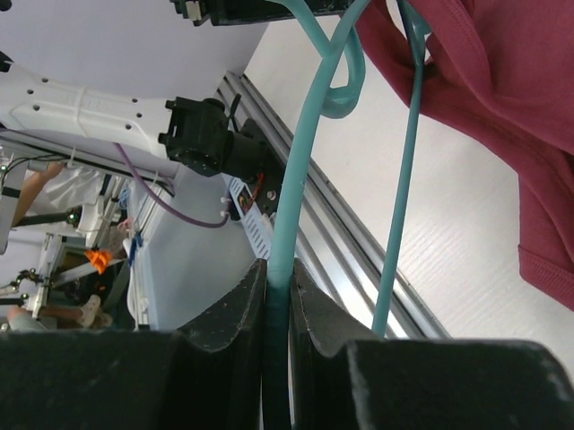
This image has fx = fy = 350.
Depth ordering question: the spot at pixel x=359, y=90 in front of the spot at pixel x=29, y=16 relative to the camera? (Y/N) -> Y
Depth ordering question: the spot at pixel x=418, y=262 in front of the spot at pixel x=530, y=103 relative to the camera? (Y/N) -> N
Depth ordering question: the spot at pixel x=391, y=374 in front of the spot at pixel x=379, y=180 relative to the camera? (Y/N) -> Y
